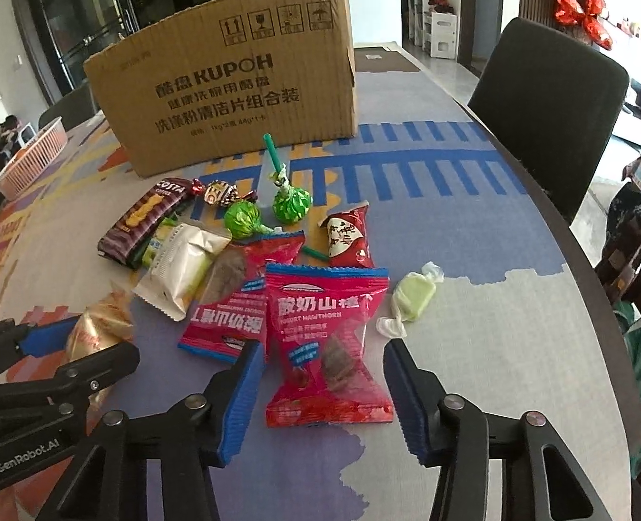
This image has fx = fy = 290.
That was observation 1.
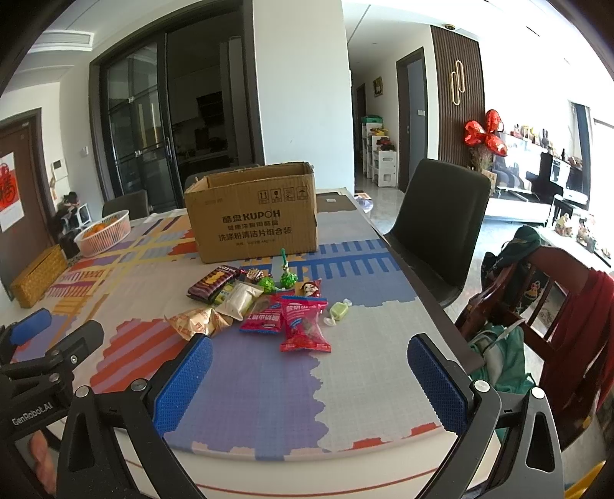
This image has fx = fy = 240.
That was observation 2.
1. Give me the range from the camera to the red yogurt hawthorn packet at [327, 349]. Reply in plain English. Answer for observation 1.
Approximately 11.5 cm.
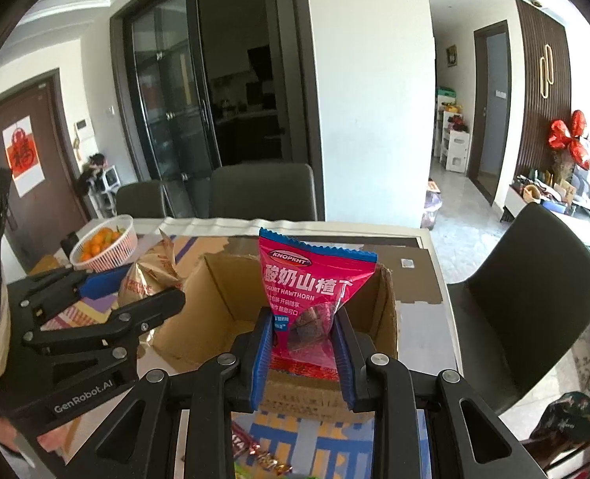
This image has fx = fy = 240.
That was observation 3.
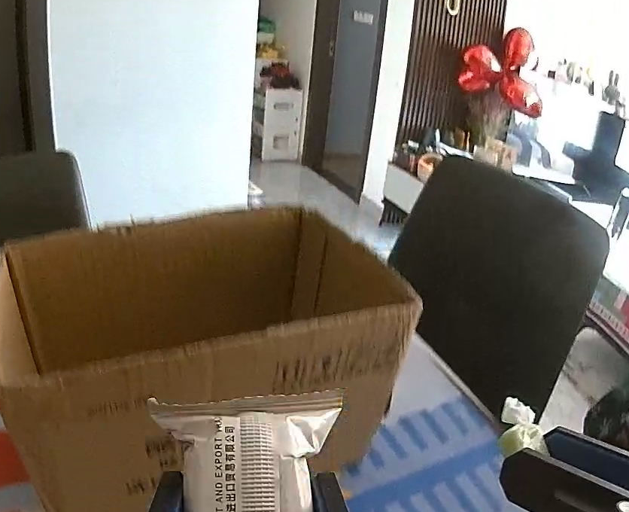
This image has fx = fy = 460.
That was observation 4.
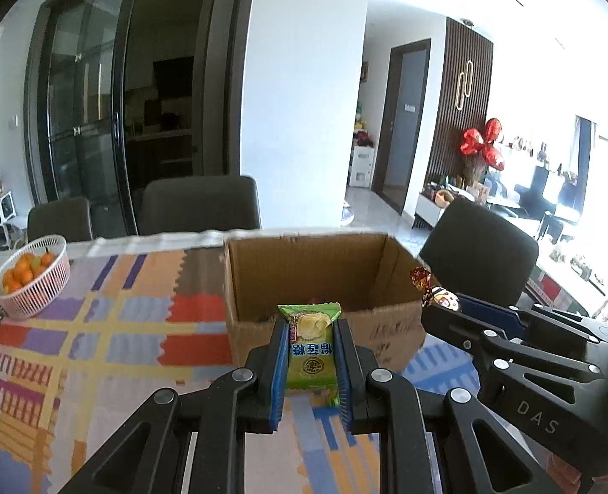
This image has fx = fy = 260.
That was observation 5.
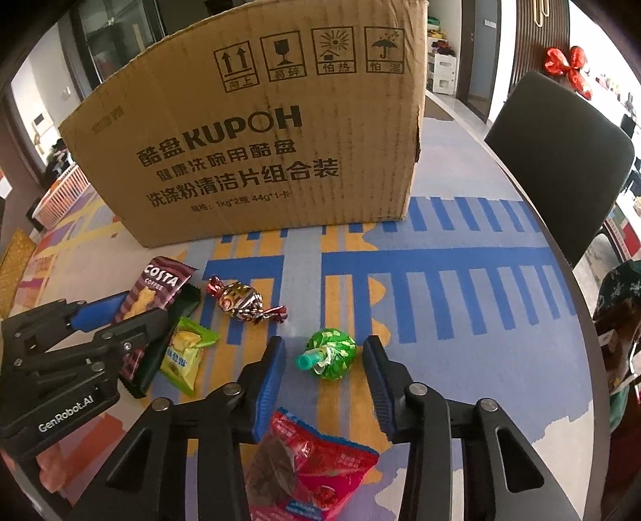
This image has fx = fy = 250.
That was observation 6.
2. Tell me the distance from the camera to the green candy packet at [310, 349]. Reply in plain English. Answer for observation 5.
I'd say 10.8 cm.
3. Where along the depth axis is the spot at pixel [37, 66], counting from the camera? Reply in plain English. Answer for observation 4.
Approximately 104.2 cm.
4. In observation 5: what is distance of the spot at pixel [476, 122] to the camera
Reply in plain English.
203.8 cm.
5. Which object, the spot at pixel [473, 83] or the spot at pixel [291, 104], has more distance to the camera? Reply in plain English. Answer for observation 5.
That's the spot at pixel [473, 83].
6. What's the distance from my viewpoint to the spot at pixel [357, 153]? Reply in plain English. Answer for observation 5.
It's roughly 340.5 cm from the lens.
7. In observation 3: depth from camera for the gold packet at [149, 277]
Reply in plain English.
14.5 cm.
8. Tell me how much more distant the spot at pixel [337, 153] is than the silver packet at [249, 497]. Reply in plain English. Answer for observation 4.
by 364.3 cm
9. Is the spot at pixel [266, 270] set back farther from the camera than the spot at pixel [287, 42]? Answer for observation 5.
No.
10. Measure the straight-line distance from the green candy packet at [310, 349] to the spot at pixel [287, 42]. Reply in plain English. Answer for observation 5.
About 139.1 cm, straight-line.
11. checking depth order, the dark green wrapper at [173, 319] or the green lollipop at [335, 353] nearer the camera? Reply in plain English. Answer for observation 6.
It looks like the green lollipop is nearer.
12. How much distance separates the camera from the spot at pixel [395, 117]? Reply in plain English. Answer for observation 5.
Estimated at 308.9 cm.
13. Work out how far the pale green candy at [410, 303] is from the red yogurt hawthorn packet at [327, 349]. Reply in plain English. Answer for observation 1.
Somewhere around 5.2 cm.
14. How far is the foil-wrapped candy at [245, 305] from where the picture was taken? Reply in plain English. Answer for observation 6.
Roughly 13.3 cm from the viewpoint.
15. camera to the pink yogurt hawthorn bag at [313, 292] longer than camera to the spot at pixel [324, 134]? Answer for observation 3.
No.
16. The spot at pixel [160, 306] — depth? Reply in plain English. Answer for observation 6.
Depth: 13.3 cm.
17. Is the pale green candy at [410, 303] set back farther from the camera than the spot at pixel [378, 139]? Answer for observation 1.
No.
